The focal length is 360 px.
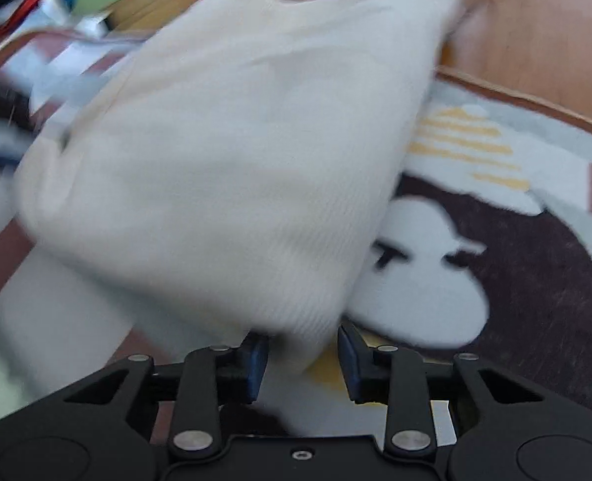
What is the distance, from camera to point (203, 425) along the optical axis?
0.204 feet

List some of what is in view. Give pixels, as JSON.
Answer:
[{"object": "cream knit garment", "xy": [228, 164]}]

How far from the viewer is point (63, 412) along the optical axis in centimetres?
5.8

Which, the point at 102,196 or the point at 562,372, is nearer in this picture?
the point at 562,372

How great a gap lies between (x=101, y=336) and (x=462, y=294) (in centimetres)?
19.6

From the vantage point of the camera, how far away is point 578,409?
55 millimetres

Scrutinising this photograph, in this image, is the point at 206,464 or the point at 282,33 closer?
the point at 206,464

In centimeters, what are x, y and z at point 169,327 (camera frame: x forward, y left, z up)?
(18.3, 6.7, -4.6)

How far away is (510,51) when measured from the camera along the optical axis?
316 mm

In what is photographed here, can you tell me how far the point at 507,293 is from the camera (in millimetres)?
166

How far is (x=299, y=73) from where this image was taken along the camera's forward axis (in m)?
0.213

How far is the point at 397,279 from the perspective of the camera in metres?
0.179

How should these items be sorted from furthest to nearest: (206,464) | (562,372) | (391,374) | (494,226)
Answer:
(494,226) > (562,372) > (391,374) > (206,464)

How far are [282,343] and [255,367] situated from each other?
0.035 m

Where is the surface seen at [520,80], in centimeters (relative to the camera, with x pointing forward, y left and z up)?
(28.0, -21.4, 15.4)

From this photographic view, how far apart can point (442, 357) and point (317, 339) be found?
6.6 centimetres

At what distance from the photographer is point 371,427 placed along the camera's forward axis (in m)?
0.145

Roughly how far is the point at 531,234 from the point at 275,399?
16.8 cm
